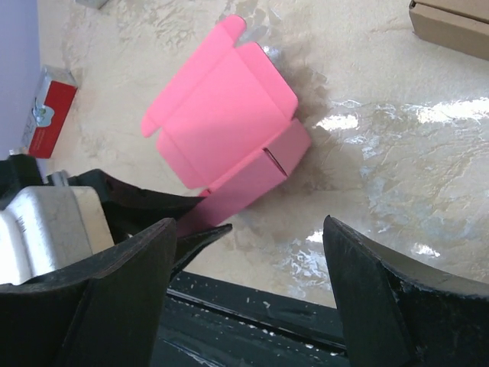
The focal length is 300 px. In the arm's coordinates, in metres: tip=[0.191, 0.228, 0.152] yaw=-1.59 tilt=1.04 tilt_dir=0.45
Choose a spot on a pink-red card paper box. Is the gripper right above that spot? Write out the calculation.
Pink-red card paper box: at (233, 141)
Spot straight below the gripper: (348, 208)
Gap right in the picture ≈ -0.097 m
Gap up in the picture ≈ 0.062 m
Picture right, in the arm's axes = (cos(yaw), sin(yaw)) = (cos(-1.59), sin(-1.59)) = (-0.019, -1.000)
Picture up, in the arm's axes = (-sin(yaw), cos(yaw)) = (1.000, -0.019)
Move = gap right * picture right + gap up * picture up = -0.097 * (-0.019, -1.000) + 0.062 * (1.000, -0.019) = (0.064, 0.096) m
Goal = tip + move = (0.191, 0.228) + (0.064, 0.096) = (0.255, 0.324) m
Length of the move = sqrt(0.064^2 + 0.096^2) = 0.115 m
Lined up (within 0.02 m)? 0.115 >= 0.02, so no
